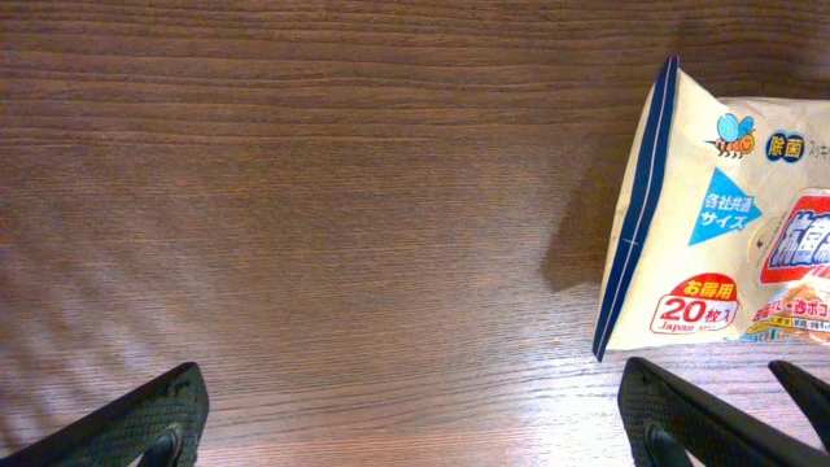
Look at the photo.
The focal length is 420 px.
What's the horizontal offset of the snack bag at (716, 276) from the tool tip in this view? right 5.3in
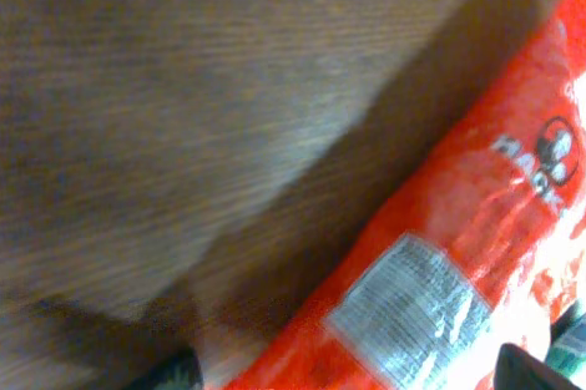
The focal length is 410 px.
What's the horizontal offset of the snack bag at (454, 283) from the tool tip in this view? right 1.0in
